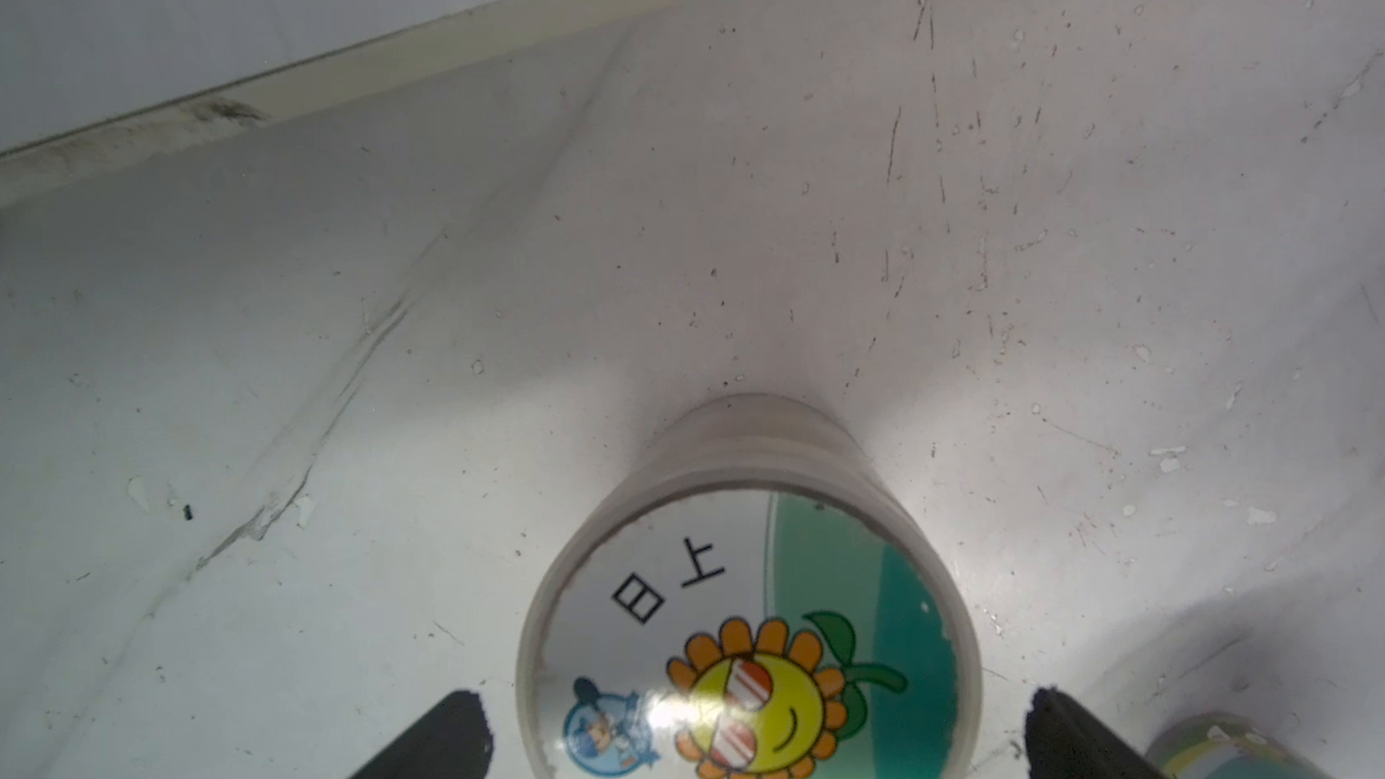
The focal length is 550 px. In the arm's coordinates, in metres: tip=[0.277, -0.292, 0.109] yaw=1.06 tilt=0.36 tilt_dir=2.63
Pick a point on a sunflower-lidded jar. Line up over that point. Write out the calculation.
Sunflower-lidded jar: pixel (751, 689)
Spot straight below the gripper: (763, 712)
Gap right in the picture ~ -0.002 m
Gap up in the picture ~ 0.004 m
Picture right, in the arm's axes = (cos(yaw), sin(yaw)) = (cos(1.06), sin(1.06)) = (0.489, 0.872)
Picture up, in the arm's axes = (-sin(yaw), cos(yaw)) = (-0.872, 0.489)
Move = gap right * picture right + gap up * picture up = -0.002 * (0.489, 0.872) + 0.004 * (-0.872, 0.489) = (-0.004, 0.000) m
Goal = tip + move = (0.277, -0.292) + (-0.004, 0.000) = (0.273, -0.292) m
Distance to move = sqrt((-0.004)**2 + 0.000**2) = 0.004 m
Lined up before the move (within 0.02 m)? 0.004 < 0.02, so yes
